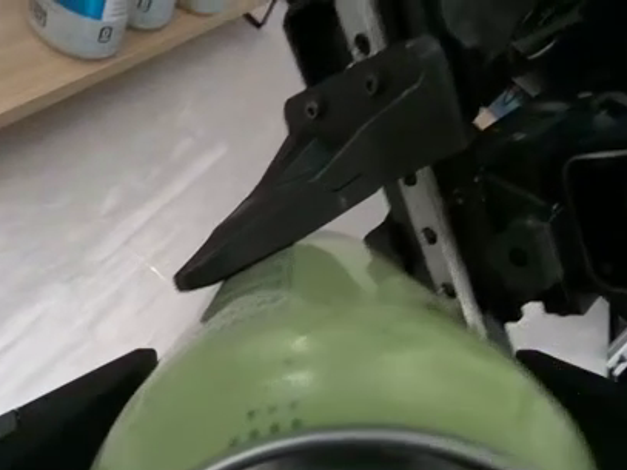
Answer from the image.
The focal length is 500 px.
how far to the green can from the fingertips
Round it. Spell it out.

Two inches

